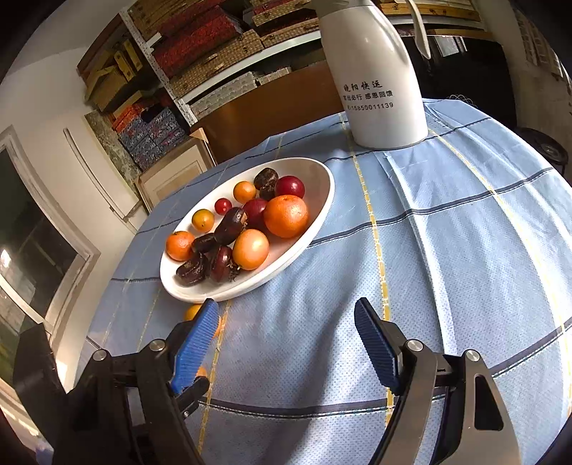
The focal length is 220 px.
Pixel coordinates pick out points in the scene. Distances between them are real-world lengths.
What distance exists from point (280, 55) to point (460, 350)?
129.1cm

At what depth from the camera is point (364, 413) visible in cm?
10.5

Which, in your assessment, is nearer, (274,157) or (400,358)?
(400,358)

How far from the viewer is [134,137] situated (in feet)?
3.709

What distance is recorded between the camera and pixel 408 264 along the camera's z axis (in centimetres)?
16.5

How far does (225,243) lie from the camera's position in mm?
222

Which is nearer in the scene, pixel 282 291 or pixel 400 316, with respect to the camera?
pixel 400 316

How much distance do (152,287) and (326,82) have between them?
3.554ft

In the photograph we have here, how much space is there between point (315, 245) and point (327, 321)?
0.283ft

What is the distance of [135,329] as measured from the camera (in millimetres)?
263

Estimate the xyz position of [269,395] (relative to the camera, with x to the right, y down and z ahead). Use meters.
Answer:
(-0.014, 0.117, 0.140)

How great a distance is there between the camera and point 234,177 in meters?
0.370

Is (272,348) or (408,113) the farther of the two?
(408,113)

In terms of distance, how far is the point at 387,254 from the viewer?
0.597 feet

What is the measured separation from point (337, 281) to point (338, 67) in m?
0.301

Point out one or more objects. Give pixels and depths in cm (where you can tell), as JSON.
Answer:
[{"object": "pale blue woven cloth", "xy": [447, 250], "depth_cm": 15.4}, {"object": "white oval ceramic dish", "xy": [322, 182]}]

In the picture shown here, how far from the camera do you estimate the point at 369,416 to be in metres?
0.103

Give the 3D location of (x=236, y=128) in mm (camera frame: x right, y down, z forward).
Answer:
(-273, -609, 1035)
